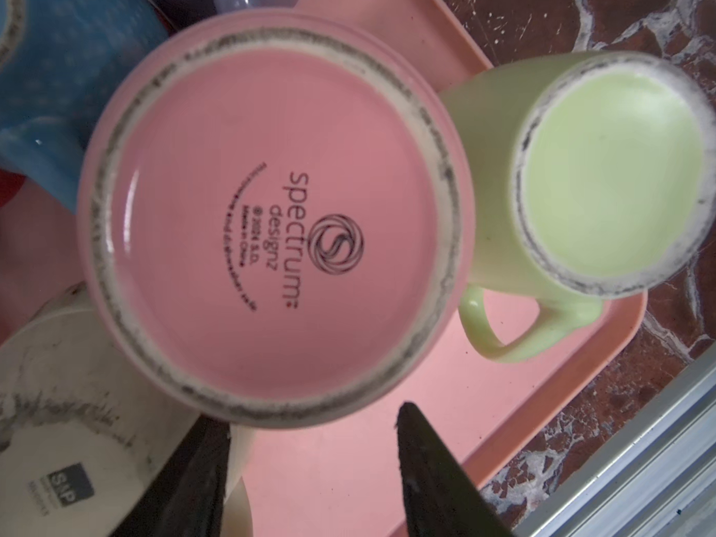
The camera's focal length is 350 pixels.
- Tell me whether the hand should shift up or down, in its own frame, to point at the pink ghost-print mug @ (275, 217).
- To aim directly at the pink ghost-print mug @ (275, 217), the end effector must shift, in its own frame, up.
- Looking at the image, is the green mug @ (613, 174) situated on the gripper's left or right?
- Relative to the end effector, the green mug @ (613, 174) falls on the right.
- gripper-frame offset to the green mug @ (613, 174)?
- The TCP reaches the green mug @ (613, 174) after a tool-frame translation of 7.6 cm right, 5.9 cm up and 2.2 cm forward.
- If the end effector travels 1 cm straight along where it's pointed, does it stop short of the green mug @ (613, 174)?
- yes
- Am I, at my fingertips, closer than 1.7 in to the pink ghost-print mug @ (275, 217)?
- no
